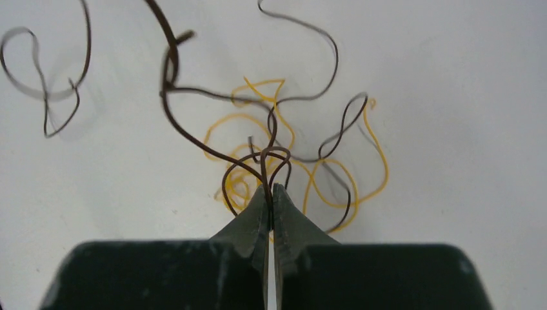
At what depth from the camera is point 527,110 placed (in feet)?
0.770

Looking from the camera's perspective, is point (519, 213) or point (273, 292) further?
point (519, 213)

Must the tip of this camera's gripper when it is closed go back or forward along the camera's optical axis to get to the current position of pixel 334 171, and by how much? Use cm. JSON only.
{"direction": "forward", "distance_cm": 8.9}

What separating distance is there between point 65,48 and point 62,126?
0.078m

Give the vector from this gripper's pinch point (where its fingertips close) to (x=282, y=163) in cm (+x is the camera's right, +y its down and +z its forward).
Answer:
(1.2, -0.9, 9.2)

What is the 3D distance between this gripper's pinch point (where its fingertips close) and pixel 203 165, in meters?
0.113

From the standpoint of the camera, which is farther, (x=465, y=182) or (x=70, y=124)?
(x=70, y=124)

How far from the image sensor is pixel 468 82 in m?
0.241

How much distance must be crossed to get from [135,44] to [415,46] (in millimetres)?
262

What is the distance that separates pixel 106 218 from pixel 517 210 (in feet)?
1.160

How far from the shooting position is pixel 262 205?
0.109 metres

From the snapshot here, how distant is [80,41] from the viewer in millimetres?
270

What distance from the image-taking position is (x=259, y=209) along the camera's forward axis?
0.104 meters

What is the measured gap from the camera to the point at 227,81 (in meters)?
0.255

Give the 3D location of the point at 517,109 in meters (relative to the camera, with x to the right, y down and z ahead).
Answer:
(0.216, -0.038, 0.235)

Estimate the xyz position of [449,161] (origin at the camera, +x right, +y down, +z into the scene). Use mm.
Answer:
(154, 7, 233)

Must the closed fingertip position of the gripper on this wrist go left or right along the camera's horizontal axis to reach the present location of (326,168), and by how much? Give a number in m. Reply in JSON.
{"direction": "right", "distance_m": 0.050}

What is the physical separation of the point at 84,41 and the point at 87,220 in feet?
0.566

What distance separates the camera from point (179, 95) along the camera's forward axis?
25.6cm

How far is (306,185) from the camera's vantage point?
0.781 ft

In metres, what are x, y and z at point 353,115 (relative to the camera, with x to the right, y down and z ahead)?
(0.074, -0.034, 0.243)

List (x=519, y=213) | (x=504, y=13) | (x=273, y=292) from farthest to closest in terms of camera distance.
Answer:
(x=504, y=13) → (x=519, y=213) → (x=273, y=292)

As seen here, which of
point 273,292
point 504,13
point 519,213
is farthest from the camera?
point 504,13

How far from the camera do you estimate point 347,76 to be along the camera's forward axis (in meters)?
0.248

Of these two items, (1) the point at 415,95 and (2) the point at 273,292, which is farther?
(1) the point at 415,95

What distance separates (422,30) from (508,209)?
0.172m

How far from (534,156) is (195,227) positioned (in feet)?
0.973
